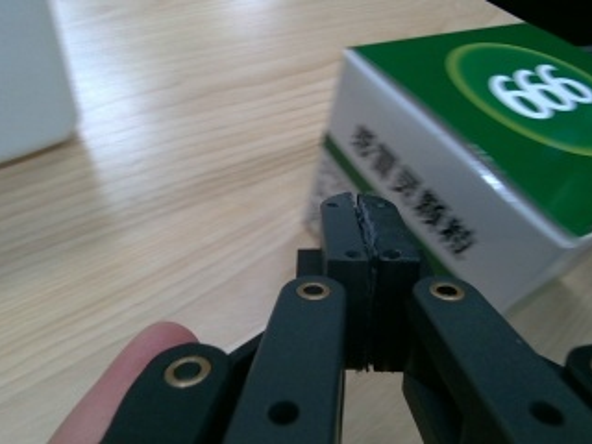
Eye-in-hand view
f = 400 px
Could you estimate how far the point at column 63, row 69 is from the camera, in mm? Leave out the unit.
153
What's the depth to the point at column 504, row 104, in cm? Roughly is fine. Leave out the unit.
11
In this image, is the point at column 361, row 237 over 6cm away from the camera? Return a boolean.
True
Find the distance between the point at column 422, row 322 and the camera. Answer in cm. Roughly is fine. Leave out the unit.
7
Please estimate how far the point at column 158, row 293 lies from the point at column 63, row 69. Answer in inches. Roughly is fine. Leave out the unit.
4
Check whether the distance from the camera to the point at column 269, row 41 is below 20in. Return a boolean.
True
